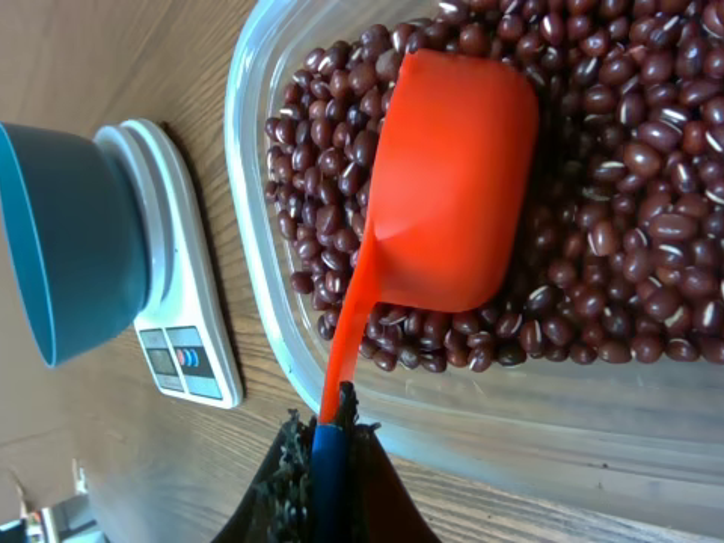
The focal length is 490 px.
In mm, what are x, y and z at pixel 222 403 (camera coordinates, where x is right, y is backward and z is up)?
(-97, -335, -91)

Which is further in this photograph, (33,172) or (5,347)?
(5,347)

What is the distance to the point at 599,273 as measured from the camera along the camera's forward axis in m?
0.114

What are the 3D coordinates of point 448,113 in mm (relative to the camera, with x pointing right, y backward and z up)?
(18, -101, 32)

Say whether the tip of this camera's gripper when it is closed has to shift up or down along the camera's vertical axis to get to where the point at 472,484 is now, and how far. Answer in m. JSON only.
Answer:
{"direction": "down", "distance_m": 0.050}

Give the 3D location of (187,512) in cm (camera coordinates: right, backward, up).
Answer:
(-17.8, -49.0, -24.5)

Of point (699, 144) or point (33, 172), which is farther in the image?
point (33, 172)

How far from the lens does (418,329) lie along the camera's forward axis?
131 millimetres

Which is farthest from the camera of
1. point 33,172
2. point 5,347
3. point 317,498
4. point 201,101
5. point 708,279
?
point 5,347

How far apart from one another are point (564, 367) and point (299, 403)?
16.9 centimetres

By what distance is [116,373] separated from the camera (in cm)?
60.9

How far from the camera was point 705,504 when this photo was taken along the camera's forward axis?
0.135 metres

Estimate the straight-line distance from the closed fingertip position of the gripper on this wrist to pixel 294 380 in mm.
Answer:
46

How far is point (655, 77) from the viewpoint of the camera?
0.108 m

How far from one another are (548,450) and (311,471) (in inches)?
4.87

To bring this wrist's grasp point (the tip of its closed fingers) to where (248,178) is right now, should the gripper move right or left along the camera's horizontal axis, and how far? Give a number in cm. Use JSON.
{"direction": "left", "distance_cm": 2.9}

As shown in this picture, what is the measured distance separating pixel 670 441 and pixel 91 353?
0.756m

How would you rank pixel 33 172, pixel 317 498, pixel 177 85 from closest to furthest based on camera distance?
pixel 317 498
pixel 33 172
pixel 177 85

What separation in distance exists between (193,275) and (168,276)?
1.09 inches

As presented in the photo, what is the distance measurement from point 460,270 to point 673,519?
0.105m

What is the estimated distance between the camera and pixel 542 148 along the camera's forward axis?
0.119m

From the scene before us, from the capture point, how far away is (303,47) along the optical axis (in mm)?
127

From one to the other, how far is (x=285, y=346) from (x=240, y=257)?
17.7 cm

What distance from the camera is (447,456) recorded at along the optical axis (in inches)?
7.92

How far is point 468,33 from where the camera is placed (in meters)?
0.115

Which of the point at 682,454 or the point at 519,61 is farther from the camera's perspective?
the point at 682,454

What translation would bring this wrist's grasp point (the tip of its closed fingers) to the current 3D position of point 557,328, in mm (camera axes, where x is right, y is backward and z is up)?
(51, -24, 21)
